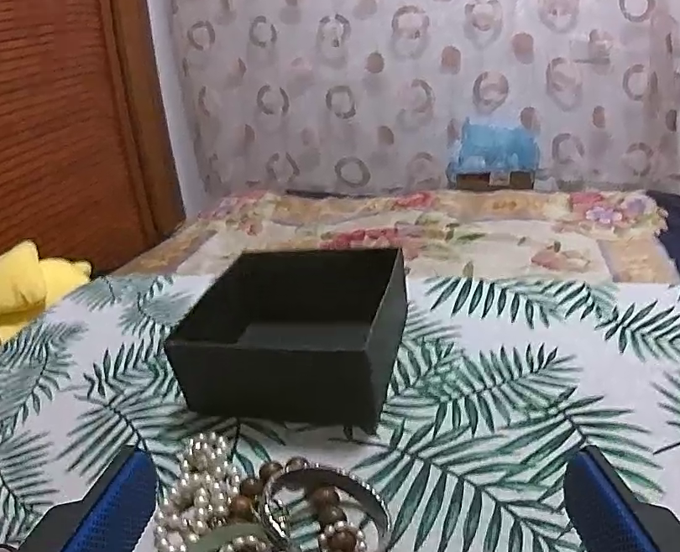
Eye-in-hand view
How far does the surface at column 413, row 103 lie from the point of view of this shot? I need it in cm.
Roughly 209 centimeters from the viewpoint.
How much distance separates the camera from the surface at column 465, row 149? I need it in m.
2.08 meters.
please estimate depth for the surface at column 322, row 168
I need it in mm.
About 2312 millimeters from the camera.
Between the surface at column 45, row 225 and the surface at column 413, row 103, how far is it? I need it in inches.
Roughly 60 inches in a straight line.
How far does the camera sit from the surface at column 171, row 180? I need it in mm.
About 2441 millimeters from the camera.
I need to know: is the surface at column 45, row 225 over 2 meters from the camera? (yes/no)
No.
